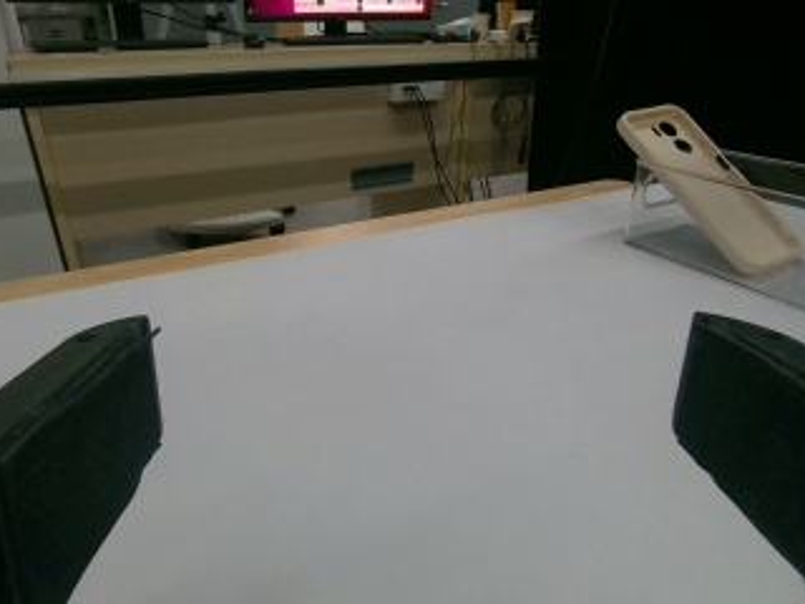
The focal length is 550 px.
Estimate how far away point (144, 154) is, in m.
1.351
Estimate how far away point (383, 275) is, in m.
0.428
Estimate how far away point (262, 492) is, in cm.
23.0
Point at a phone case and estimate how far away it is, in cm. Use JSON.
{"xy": [755, 240], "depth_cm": 41.3}
